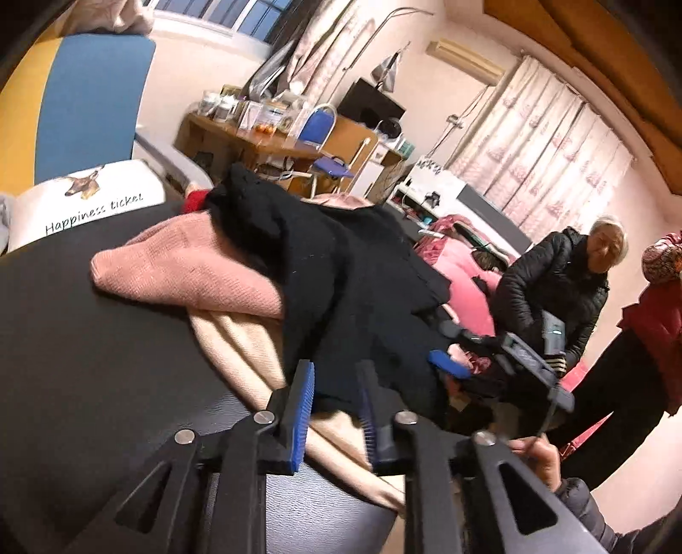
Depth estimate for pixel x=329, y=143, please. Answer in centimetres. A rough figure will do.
178 centimetres
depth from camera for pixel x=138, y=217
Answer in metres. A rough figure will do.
0.33 metres
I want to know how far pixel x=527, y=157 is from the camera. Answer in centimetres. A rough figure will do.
183 centimetres
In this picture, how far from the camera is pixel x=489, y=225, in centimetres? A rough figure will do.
225 centimetres
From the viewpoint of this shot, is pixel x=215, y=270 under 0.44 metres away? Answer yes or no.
yes
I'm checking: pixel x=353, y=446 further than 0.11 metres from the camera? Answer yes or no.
yes
